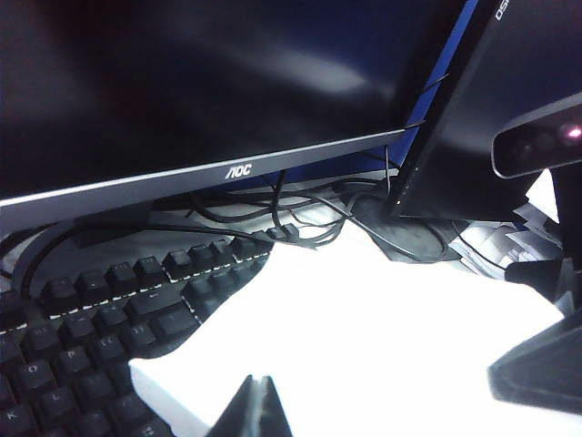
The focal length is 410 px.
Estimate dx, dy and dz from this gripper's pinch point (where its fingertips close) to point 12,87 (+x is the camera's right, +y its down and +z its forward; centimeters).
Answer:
(-9.0, -8.4, 4.8)

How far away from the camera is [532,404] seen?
0.12 m

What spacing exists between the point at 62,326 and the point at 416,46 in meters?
0.37

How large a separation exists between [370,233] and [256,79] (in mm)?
342

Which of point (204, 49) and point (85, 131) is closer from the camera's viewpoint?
point (85, 131)

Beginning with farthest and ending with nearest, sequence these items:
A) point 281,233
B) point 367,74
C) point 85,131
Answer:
point 281,233 → point 367,74 → point 85,131

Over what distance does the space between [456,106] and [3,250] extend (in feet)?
1.48

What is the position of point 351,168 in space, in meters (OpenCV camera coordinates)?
(0.085, -0.082, 0.669)

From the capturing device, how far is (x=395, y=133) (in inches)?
18.10

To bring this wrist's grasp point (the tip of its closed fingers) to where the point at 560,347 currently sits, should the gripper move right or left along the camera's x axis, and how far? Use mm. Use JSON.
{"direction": "right", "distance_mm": 91}

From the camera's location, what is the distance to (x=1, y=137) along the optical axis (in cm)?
14.9

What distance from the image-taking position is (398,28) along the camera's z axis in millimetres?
343

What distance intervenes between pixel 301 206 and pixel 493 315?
0.39 m

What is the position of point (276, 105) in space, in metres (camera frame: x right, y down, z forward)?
(-0.014, -0.074, 0.268)

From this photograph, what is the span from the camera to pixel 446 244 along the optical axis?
0.58 m

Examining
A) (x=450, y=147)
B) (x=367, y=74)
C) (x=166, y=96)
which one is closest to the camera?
(x=166, y=96)

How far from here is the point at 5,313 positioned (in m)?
0.23

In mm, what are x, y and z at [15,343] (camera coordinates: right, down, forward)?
(-153, 67, 224)

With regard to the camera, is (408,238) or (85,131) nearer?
(85,131)

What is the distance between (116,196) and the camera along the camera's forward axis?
0.659 ft

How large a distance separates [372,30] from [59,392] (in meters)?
0.31

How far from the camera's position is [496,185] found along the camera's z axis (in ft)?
1.95

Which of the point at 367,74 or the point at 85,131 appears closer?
the point at 85,131

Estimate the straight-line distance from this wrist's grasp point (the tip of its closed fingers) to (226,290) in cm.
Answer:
21.7

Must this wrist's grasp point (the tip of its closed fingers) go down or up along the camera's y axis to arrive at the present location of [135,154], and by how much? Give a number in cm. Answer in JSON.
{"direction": "up", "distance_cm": 6.9}

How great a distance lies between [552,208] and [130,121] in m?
0.48

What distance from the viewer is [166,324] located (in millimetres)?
265
